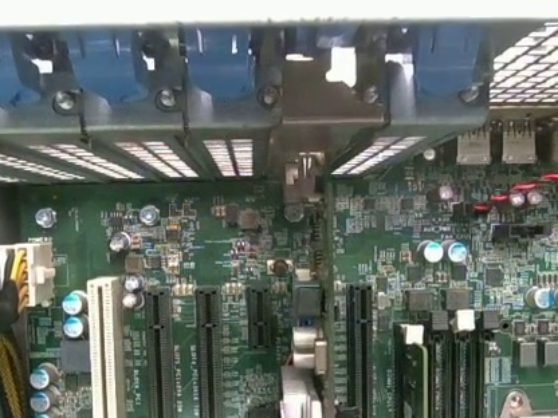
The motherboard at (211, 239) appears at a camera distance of 215 mm.
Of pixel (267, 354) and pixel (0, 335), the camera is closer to pixel (0, 335).
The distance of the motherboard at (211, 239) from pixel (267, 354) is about 53 mm.
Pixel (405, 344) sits 202 mm from the camera.
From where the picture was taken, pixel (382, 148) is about 140 mm away.
